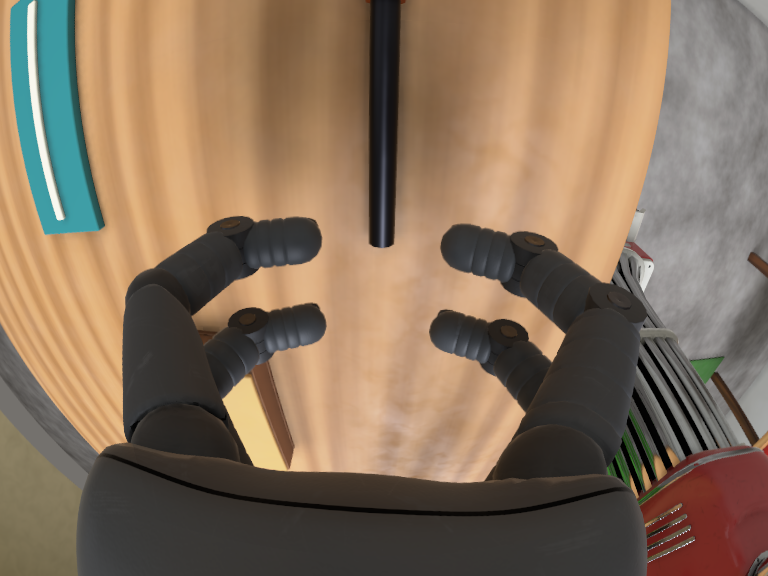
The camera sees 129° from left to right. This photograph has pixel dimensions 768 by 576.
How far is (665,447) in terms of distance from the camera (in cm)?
34.6

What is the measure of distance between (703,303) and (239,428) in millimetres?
1870

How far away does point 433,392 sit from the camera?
29.9 cm

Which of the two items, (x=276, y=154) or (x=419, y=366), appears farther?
(x=419, y=366)

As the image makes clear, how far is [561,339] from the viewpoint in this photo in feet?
0.85

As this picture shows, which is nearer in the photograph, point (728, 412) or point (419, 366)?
point (419, 366)

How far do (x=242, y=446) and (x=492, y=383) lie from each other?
9.98 inches

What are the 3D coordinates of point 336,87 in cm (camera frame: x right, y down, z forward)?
(-2.6, -10.9, 16.3)

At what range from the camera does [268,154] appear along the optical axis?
18.4 centimetres

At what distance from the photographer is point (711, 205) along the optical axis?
867 millimetres

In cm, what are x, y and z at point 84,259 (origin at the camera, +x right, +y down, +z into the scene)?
(-27.5, -2.6, 22.8)

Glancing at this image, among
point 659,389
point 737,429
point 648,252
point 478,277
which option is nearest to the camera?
point 478,277

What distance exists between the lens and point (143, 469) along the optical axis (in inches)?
1.16

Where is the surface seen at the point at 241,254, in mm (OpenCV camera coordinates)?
(-44, -10, 100)

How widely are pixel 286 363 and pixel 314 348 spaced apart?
0.04 metres

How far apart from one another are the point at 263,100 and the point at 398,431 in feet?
1.05

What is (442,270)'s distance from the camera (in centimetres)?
22.7

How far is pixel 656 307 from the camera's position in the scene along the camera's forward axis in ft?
3.76

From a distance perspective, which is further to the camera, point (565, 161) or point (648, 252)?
point (648, 252)

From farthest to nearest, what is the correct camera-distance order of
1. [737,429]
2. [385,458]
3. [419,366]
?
[737,429], [385,458], [419,366]

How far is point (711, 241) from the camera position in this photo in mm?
950

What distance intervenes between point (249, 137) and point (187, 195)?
0.205 ft

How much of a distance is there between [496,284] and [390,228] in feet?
0.29
